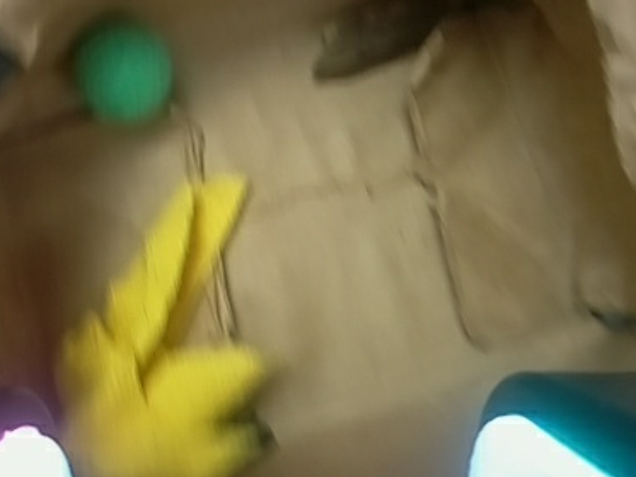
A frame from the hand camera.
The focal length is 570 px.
**Give the depth of pixel x=186, y=92 relative to the camera.
A. 24.9cm
B. 11.3cm
C. 2.3cm
D. 5.2cm**
A.

**Pixel x=456, y=171 to pixel x=379, y=256, how far?
A. 5.2cm
B. 23.1cm
C. 11.0cm**
A.

**Say how far pixel x=186, y=92 is from pixel x=17, y=292.
A. 24.9cm
B. 11.7cm**
B.

